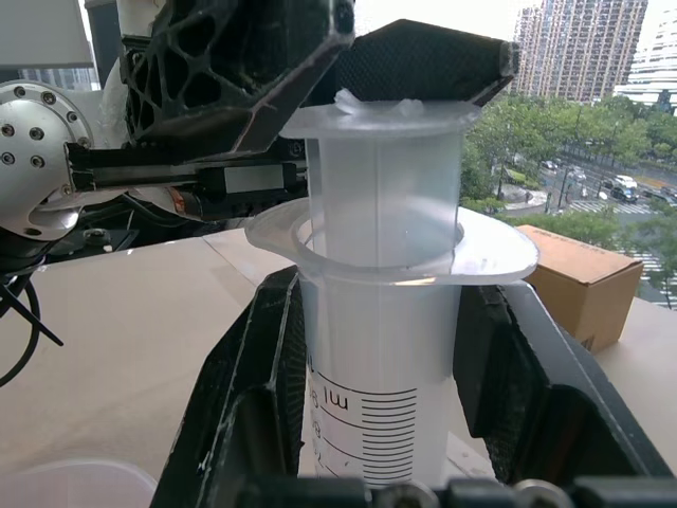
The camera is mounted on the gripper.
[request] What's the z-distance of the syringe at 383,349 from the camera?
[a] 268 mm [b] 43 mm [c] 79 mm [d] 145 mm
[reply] [c]
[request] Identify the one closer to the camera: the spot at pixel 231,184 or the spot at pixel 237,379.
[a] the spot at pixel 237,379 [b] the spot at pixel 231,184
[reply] [a]
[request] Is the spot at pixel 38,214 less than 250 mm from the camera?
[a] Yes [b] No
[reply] [a]
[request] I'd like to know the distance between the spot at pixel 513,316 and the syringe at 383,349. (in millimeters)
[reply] 24 mm
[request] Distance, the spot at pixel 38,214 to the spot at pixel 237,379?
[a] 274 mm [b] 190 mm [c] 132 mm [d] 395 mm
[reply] [b]
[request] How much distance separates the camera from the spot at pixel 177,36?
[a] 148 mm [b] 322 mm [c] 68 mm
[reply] [c]
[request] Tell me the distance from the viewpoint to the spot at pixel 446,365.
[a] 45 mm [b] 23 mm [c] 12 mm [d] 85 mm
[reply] [d]
